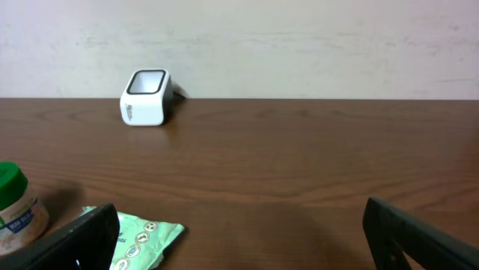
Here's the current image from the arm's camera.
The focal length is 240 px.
Q: How far should the end effector advance along its axis to be level with the teal packet?
A: 11.2 centimetres
Q: Does the teal packet appear on the left or right relative to the tool tip?
A: Left
Q: Quick check: fingertips to the green cap, along the approach axis, how far?
A: 13.3 centimetres
Q: Before grasping the green cap, should you move the gripper right? (yes/no)
A: No
